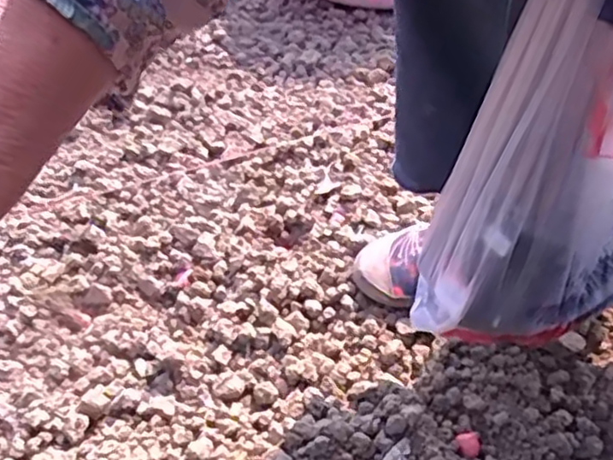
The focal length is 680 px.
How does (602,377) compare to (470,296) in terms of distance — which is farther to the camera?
(602,377)

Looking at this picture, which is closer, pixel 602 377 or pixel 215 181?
pixel 602 377

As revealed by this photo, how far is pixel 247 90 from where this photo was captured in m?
0.864

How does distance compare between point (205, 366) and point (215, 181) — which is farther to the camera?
point (215, 181)

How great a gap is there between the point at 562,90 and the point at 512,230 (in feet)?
0.286

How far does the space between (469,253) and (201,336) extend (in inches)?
10.31

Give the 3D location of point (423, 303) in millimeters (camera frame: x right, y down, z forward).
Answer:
(85, 53, 491)

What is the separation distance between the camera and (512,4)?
360 mm

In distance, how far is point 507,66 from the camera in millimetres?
376

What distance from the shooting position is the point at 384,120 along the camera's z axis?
0.780m

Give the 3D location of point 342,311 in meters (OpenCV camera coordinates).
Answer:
(0.031, 0.070, 0.584)

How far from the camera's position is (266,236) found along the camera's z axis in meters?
0.655

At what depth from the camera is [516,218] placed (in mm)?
396

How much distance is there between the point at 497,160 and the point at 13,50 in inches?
10.46

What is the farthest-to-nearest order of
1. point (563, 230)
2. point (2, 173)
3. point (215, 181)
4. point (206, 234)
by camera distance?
point (215, 181), point (206, 234), point (563, 230), point (2, 173)

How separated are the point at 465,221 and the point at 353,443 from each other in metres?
0.189

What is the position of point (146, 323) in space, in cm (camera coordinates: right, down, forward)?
(-13.6, 7.9, 58.2)

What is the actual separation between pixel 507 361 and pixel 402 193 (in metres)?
0.204

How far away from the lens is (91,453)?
49.6 centimetres

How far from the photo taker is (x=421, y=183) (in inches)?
18.78

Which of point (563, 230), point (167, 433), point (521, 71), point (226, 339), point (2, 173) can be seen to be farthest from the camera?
point (226, 339)

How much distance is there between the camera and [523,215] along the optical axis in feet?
1.299

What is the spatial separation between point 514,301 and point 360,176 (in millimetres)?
308
